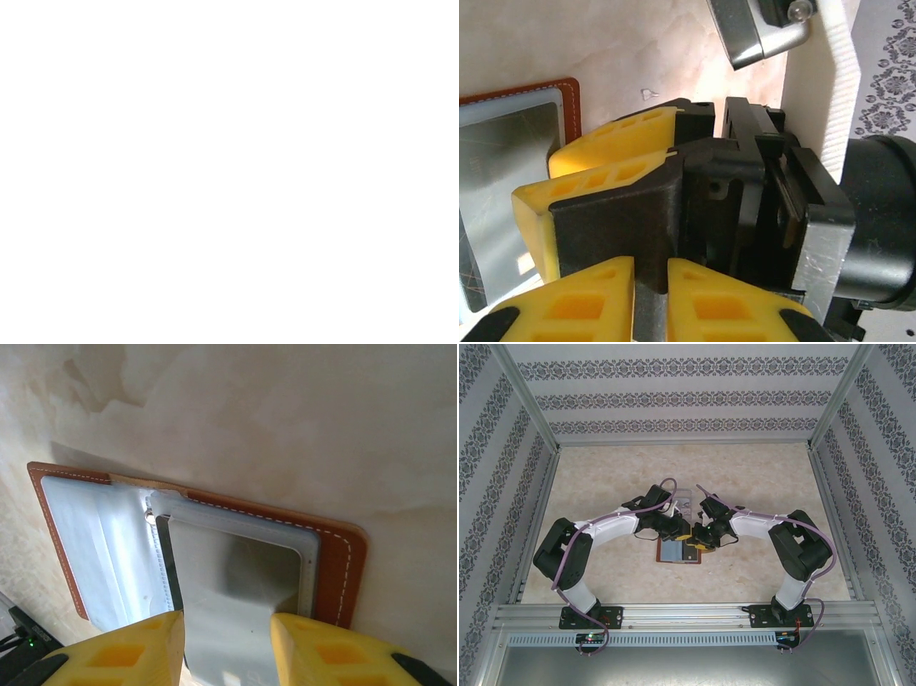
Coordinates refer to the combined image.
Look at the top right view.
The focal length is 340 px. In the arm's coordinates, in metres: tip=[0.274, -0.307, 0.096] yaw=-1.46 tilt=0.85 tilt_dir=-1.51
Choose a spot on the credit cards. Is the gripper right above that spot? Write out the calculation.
Credit cards: pixel (499, 191)
Where the gripper would land: (648, 273)
Error right in the picture: about -0.007 m
Error up in the picture: about -0.004 m
Picture right, in the arm's axes = (cos(yaw), sin(yaw)) = (cos(-1.46), sin(-1.46)) = (0.111, -0.994)
Picture up, in the arm's axes = (-sin(yaw), cos(yaw)) = (0.994, 0.111)
Move = error right * picture right + error up * picture up = -0.007 * (0.111, -0.994) + (-0.004) * (0.994, 0.111) = (-0.005, 0.007) m
Target = tip + move = (0.274, -0.307) + (-0.005, 0.007) = (0.269, -0.300) m
Distance to move = sqrt((-0.005)^2 + 0.007^2) = 0.009 m
Lined up (within 0.02 m)? 0.009 < 0.02, so yes
